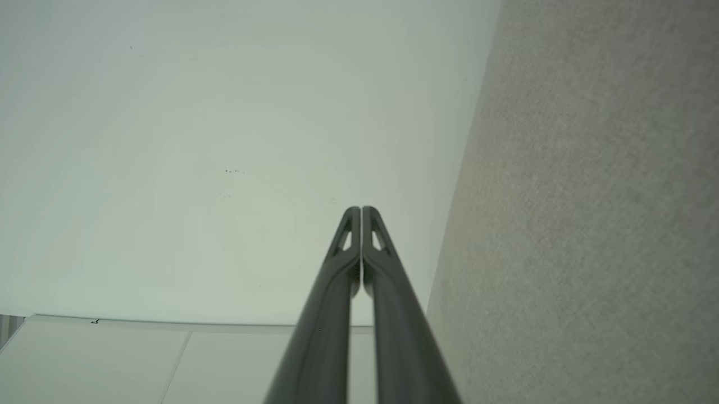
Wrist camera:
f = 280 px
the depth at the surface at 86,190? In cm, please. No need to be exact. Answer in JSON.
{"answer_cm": 77}
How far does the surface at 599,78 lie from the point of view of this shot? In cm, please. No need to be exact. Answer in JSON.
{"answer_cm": 16}
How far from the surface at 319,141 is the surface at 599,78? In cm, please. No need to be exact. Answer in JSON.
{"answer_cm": 54}
